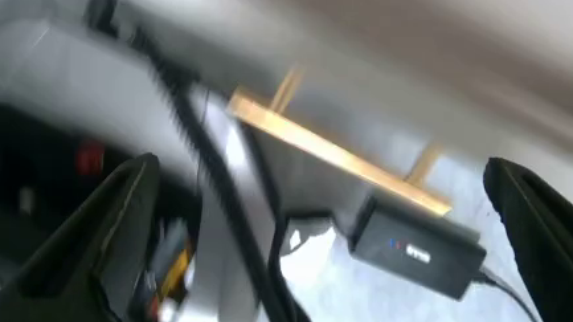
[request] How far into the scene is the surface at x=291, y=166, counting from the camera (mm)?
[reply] 730 millimetres
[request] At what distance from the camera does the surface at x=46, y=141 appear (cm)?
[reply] 49.1 centimetres
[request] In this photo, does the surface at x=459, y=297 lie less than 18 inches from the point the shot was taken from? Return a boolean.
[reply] false
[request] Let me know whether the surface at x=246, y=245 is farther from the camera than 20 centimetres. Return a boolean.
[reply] true
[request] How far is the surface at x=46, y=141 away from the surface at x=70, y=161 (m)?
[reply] 0.034 metres
